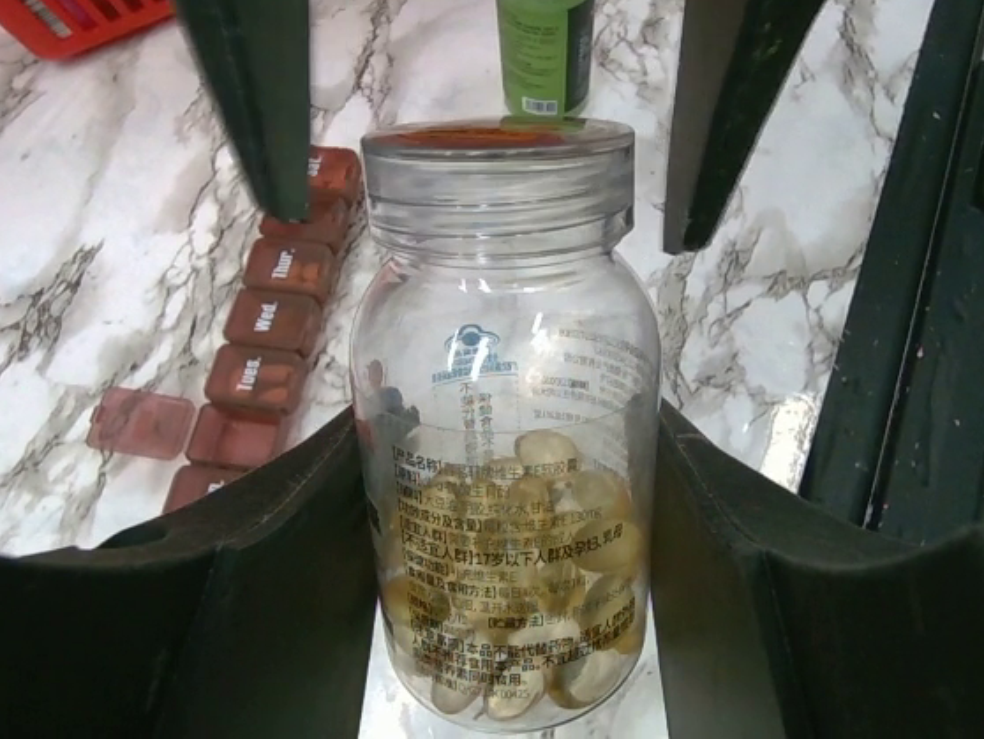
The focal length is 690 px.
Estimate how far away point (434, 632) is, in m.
0.107
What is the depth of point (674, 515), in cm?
10.5
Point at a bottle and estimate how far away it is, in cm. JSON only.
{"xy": [505, 346], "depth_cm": 9.2}
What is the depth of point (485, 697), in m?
0.109
